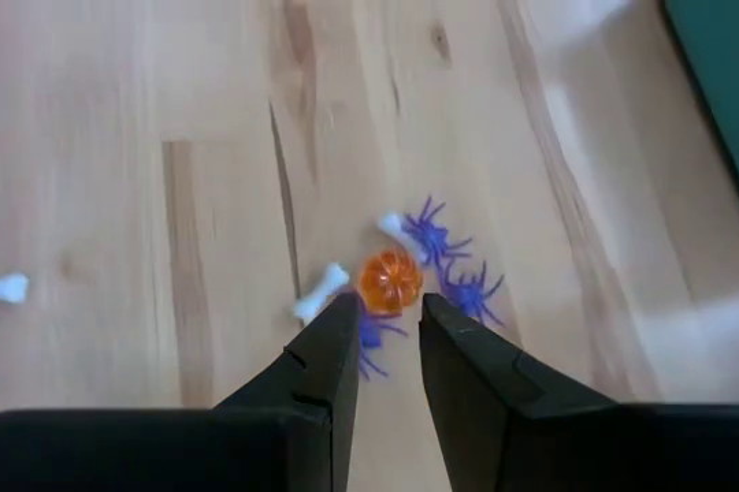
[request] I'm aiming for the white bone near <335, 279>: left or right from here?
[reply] Left.
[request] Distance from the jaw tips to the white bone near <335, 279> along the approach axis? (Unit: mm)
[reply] 58 millimeters.
